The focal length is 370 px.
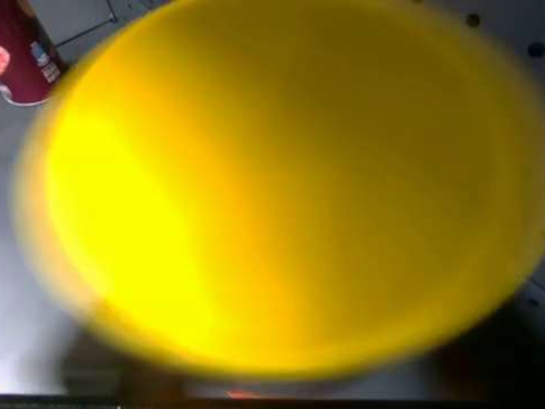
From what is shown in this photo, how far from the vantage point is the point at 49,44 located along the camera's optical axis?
0.319 metres

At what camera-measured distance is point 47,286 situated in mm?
252

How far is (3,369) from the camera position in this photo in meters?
0.222

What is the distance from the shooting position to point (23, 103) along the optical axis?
34.0cm

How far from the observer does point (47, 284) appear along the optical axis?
0.830 feet

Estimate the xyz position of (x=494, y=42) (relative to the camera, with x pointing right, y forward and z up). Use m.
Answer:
(0.091, 0.155, 0.067)

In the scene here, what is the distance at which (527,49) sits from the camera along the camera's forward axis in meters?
0.149

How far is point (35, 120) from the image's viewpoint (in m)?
0.339

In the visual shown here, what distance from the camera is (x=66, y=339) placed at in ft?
0.761

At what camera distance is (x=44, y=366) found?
224 mm

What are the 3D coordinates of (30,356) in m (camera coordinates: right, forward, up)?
(-0.154, 0.227, -0.096)
